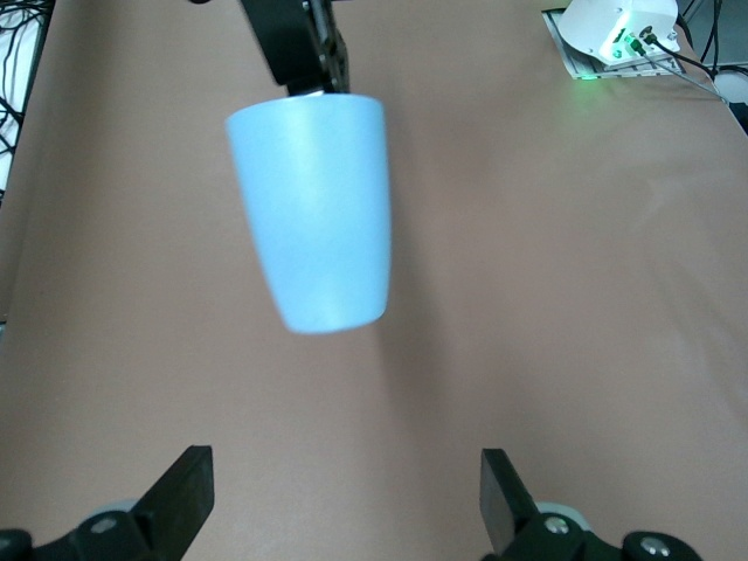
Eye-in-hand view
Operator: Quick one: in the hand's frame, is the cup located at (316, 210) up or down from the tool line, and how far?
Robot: 3.8 inches up
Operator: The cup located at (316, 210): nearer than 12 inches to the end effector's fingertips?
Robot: Yes
